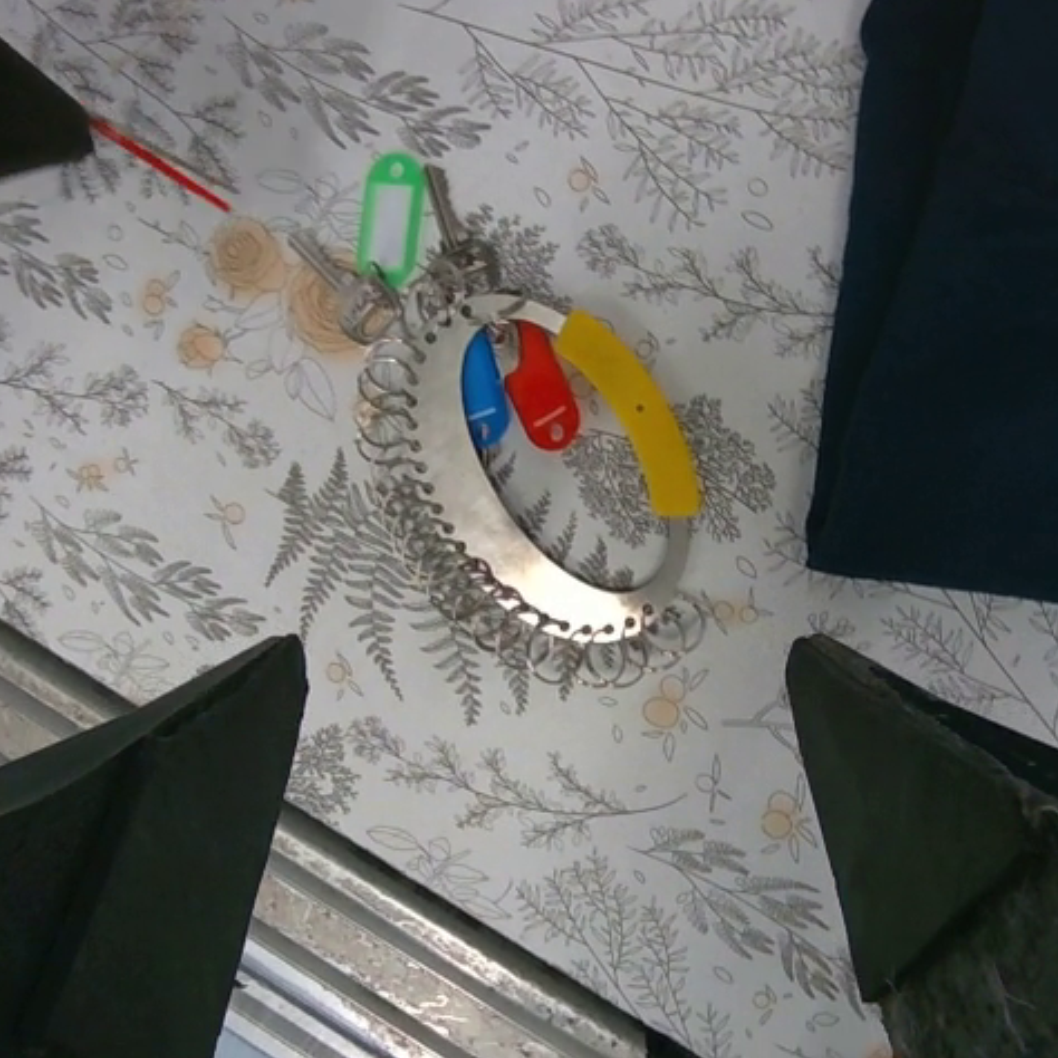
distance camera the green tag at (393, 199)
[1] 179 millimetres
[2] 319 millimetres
2
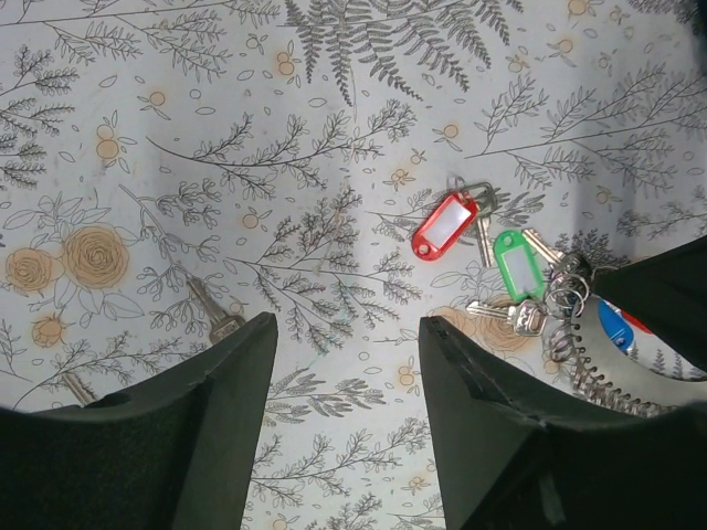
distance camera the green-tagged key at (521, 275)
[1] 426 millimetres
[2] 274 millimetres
2
